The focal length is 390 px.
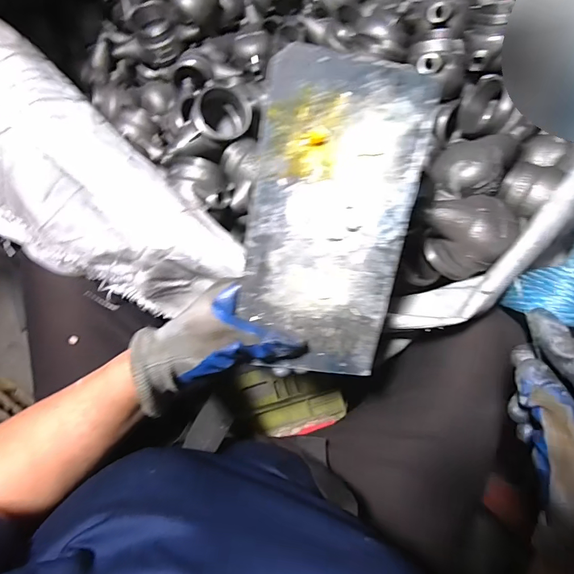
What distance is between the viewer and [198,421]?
35.1 centimetres

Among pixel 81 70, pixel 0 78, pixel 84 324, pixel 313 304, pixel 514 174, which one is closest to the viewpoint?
pixel 313 304

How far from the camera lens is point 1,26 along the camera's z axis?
0.385m

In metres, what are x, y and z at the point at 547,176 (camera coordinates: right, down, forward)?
(0.306, -0.130, 0.459)

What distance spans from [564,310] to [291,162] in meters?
0.312

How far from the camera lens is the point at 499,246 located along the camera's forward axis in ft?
1.373

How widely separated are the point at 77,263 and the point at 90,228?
1.71 inches

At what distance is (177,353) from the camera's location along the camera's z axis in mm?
288

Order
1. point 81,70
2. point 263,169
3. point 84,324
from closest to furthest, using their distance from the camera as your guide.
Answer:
point 263,169
point 84,324
point 81,70

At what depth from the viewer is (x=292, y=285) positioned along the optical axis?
0.307 meters

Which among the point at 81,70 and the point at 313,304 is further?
the point at 81,70

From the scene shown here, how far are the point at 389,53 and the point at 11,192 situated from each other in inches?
19.98

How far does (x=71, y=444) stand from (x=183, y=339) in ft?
0.369

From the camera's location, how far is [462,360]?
43.7 centimetres

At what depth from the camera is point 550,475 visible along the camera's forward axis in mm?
243

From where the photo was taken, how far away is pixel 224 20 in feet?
2.636

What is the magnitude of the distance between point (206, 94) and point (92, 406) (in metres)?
0.419

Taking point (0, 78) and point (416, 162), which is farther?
point (0, 78)

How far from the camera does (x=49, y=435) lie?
0.937 ft

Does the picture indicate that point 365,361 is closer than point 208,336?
No

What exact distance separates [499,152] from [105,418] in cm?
52.0

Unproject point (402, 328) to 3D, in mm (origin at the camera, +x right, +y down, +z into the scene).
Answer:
(117, 42, 397)

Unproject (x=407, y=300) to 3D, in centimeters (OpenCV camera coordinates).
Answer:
(13.8, 1.5, 44.9)
